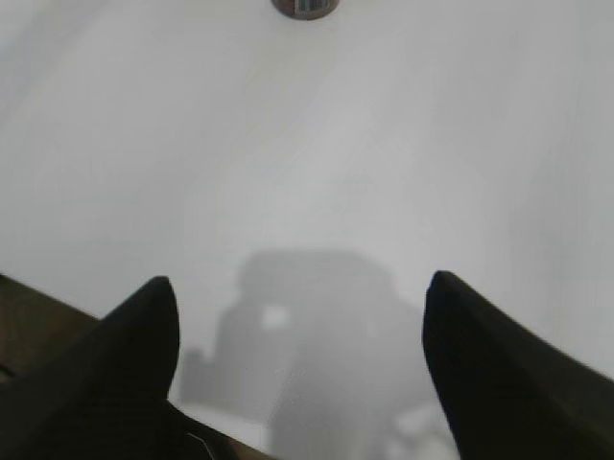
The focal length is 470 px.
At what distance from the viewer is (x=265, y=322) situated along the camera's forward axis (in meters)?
0.265

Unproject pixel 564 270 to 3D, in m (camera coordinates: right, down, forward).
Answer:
(0.153, 0.035, 0.284)

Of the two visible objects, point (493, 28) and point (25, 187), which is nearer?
point (25, 187)

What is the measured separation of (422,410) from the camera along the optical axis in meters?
0.248

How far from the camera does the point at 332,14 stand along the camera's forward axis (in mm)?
368

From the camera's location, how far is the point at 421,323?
267mm

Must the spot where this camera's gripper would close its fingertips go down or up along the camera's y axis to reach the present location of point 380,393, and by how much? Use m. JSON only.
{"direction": "down", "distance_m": 0.071}

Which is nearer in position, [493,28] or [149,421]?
[149,421]

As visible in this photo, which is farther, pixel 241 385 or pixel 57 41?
pixel 57 41

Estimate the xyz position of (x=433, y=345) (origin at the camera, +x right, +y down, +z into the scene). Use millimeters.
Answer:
(30, 33, 116)

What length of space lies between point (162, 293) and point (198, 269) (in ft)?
0.569

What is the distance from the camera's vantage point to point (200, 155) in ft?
1.012

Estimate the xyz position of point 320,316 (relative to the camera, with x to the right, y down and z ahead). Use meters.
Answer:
(0.007, 0.059, 0.267)

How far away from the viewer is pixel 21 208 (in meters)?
0.289

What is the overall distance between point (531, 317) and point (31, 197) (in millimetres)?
307

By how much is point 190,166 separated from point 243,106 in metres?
0.058

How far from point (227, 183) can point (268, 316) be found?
90 mm

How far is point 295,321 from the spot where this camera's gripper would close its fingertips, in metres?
0.149

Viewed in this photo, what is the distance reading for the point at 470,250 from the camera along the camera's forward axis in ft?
0.942

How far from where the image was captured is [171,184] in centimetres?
29.9

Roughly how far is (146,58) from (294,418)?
262mm

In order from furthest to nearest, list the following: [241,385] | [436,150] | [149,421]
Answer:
[436,150], [241,385], [149,421]

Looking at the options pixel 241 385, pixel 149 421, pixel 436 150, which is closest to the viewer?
pixel 149 421

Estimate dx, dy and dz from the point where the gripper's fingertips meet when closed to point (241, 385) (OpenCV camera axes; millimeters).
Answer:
(-35, 66, 129)

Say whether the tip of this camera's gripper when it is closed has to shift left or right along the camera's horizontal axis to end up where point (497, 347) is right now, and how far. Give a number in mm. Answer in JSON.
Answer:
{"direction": "right", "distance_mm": 35}

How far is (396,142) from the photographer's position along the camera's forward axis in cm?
31.9

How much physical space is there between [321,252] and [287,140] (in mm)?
83
